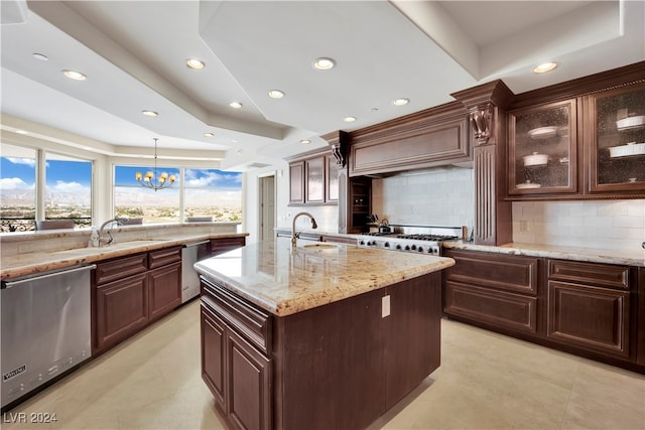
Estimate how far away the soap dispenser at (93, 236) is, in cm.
268.9
